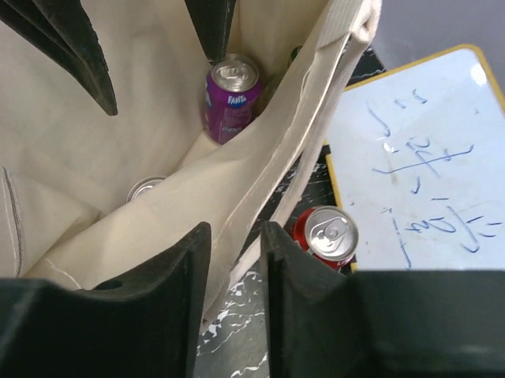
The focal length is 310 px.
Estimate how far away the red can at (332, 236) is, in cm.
29.1
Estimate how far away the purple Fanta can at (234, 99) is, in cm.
36.6
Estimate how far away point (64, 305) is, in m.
0.040
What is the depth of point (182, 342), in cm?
10.3
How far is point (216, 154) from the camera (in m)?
0.265
